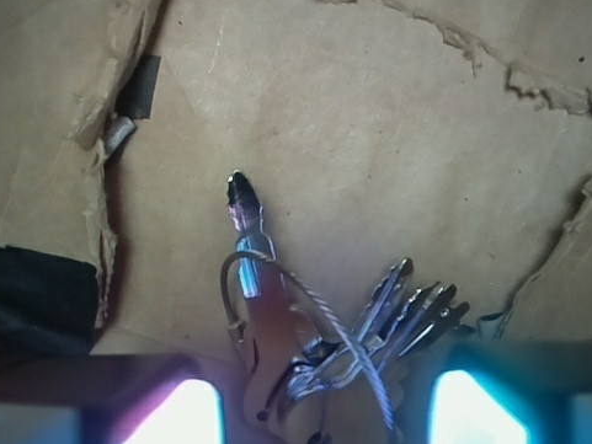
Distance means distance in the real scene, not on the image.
From point [47, 138] to point [380, 329] it is eight centimetres.
The direct distance between point [298, 320] and point [284, 16] works out to seven centimetres.
The distance between the camera and point [47, 138] comes out to nine centimetres.
The range from the camera to point [298, 320] is nine centimetres.
Taking depth into account, point [426, 122] and point [186, 309] are seven centimetres apart.
